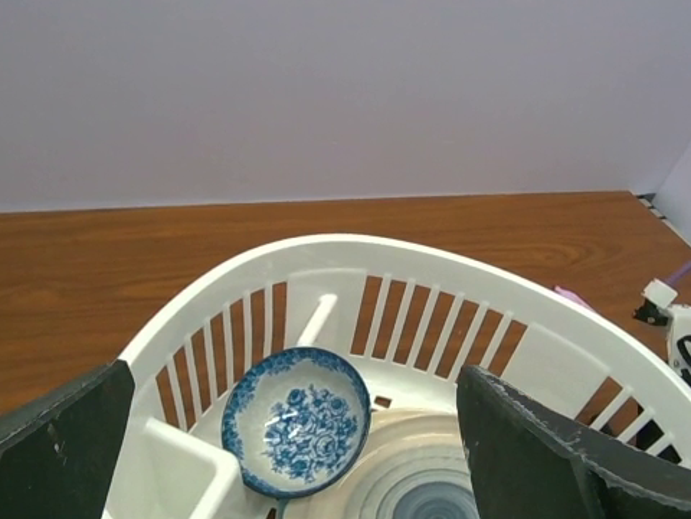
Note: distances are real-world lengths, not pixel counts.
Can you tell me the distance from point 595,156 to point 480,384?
34.41 inches

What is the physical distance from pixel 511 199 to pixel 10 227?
0.70 metres

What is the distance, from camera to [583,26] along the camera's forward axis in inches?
29.54

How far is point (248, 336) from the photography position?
47.9cm

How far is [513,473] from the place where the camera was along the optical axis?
107mm

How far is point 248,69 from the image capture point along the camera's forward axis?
2.168 ft

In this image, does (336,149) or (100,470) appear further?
(336,149)

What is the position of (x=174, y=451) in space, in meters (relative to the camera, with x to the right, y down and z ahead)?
(-0.116, 0.130, 0.369)

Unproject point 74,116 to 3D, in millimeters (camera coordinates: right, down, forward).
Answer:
(-312, -164, 637)

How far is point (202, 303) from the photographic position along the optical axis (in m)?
0.41

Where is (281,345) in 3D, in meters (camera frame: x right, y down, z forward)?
(-0.063, 0.084, 0.545)

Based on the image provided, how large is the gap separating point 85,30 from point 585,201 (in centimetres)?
75.1

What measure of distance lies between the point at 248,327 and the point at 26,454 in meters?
0.38

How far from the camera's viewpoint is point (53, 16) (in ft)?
1.87

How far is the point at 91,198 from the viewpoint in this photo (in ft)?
2.32

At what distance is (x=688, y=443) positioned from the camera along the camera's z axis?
1.296 ft

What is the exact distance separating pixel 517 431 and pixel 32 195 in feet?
2.37

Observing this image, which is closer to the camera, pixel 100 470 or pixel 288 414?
pixel 100 470

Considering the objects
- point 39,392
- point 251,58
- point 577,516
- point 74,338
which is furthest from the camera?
point 251,58

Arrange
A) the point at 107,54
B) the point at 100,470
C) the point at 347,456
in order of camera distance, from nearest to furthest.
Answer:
the point at 100,470
the point at 347,456
the point at 107,54

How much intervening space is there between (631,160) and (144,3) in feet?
2.51

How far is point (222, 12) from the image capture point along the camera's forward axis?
0.61 meters

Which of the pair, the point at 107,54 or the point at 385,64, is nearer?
the point at 107,54
